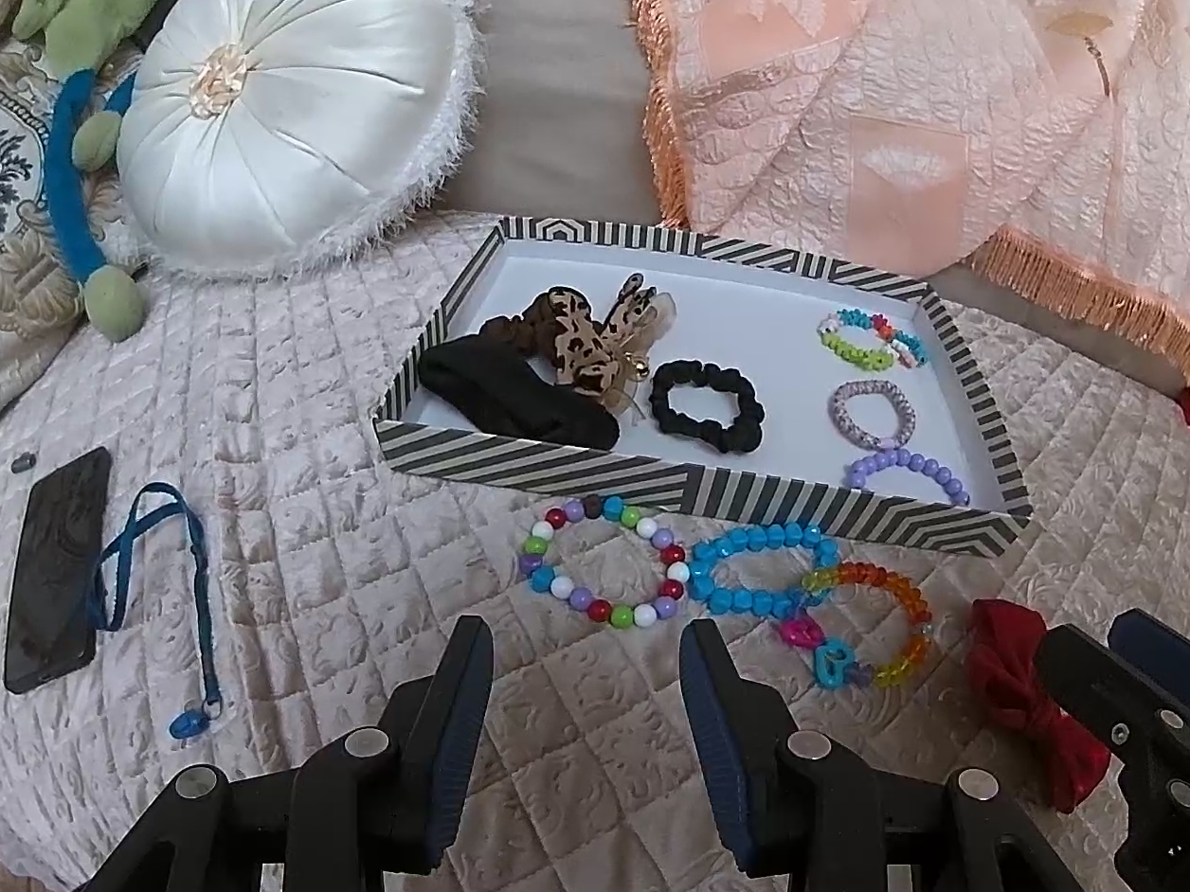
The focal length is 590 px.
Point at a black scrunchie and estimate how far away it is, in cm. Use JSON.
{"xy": [740, 436], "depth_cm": 28.5}
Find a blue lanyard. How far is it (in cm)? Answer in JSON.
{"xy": [192, 722], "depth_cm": 18.7}
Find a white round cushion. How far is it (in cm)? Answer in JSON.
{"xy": [303, 93], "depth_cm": 33.1}
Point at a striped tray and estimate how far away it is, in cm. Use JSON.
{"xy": [419, 448], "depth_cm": 26.6}
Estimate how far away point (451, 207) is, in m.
0.539
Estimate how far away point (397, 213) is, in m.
0.405
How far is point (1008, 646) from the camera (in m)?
0.199
